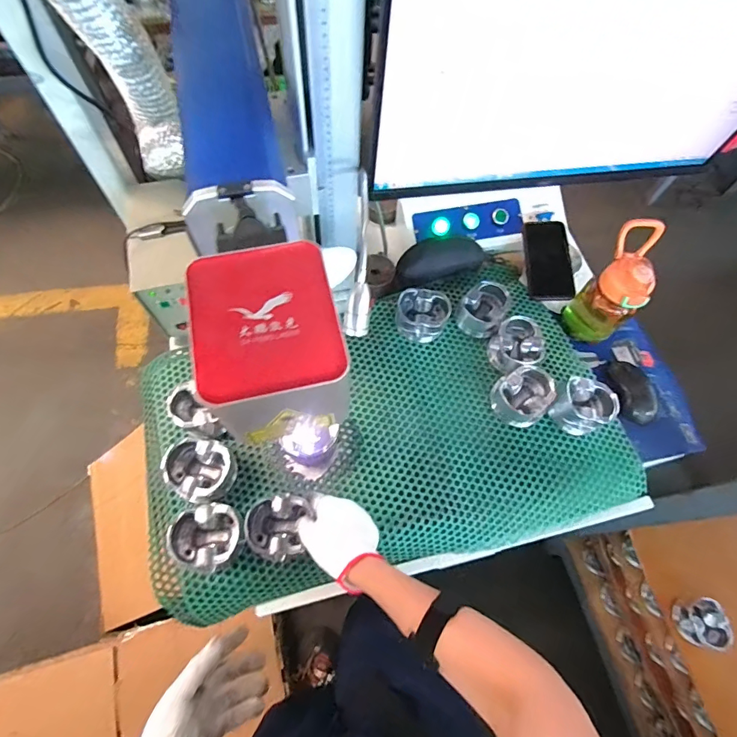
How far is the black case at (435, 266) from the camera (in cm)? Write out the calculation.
Endpoints: (395, 279), (484, 251)
Real size ≈ 16.9 cm
Size in pixels = √((484 - 395)² + (279 - 251)²) = 93 px
Focal length ≈ 430 px
Distance from the camera = focal length · real size / size in pixels = 430 · 16.9 / 93 = 78.1 cm
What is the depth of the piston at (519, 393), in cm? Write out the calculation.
Endpoints: (490, 395), (556, 395)
Real size ≈ 10.4 cm
Size in pixels = 556 - 490 = 66 px
Distance from the camera = focal length · real size / size in pixels = 430 · 10.4 / 66 = 67.8 cm
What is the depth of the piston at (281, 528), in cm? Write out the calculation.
Endpoints: (278, 495), (278, 562)
Real size ≈ 8.9 cm
Size in pixels = 562 - 495 = 67 px
Distance from the camera = focal length · real size / size in pixels = 430 · 8.9 / 67 = 57.1 cm
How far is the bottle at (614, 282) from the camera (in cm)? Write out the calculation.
Endpoints: (662, 221), (577, 341)
Real size ≈ 23.7 cm
Size in pixels = √((662 - 577)² + (341 - 221)²) = 147 px
Distance from the camera = focal length · real size / size in pixels = 430 · 23.7 / 147 = 69.3 cm
